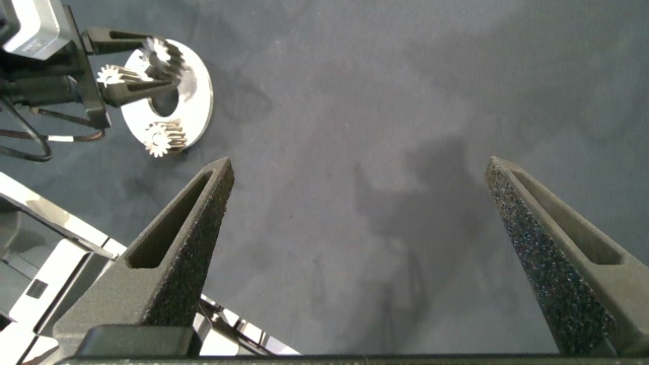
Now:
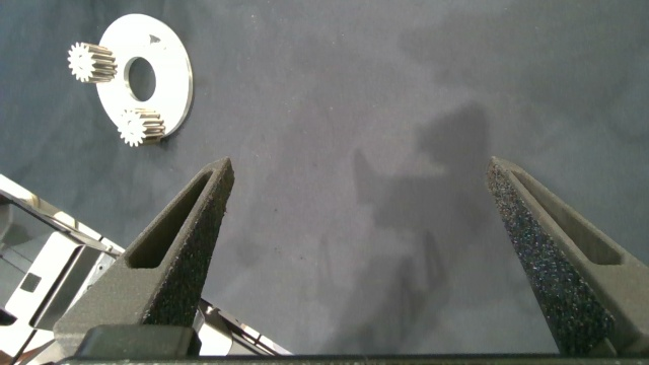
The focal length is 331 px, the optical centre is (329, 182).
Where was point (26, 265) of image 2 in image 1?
[33, 271]
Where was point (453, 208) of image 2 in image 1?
[455, 214]
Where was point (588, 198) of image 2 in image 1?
[571, 205]
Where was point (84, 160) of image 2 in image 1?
[104, 168]
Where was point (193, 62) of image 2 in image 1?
[216, 81]
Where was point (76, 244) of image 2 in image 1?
[84, 251]
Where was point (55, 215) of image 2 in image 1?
[65, 223]
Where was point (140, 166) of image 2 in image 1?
[162, 176]
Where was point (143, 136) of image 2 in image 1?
[168, 147]
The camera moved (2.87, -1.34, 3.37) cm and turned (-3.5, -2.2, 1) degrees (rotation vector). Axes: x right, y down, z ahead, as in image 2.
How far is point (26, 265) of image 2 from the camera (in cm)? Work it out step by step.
Match in image 1: (33, 271)
Lens distortion: small
Without the rotation = (33, 271) rotated by (3.5, 2.2, -1) degrees = (60, 252)
Parallax in x = 60 - 26 = 34 px
Pixels from centre = 60 - 329 = -269 px
Depth = (focal length × move right - pixels from centre × move ahead) / parallax = (331 × 2.87 - (-269) × 3.37) / 34 = (949.97 - (-906.53)) / 34 = 1856.5 / 34 = 54.6 cm
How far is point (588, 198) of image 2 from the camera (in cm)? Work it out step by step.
Match in image 1: (571, 205)
Lens distortion: small
Without the rotation = (571, 205) rotated by (3.5, 2.2, -1) degrees = (591, 181)
Parallax in y = 181 - 198 = -17 px
Pixels from centre = 181 - 182 = -1 px
Depth = (focal length × move down - pixels from centre × move ahead) / parallax = (331 × (-1.34) - (-1) × 3.37) / (-17) = (-443.54 - (-3.37)) / (-17) = -440.17 / (-17) = 25.9 cm
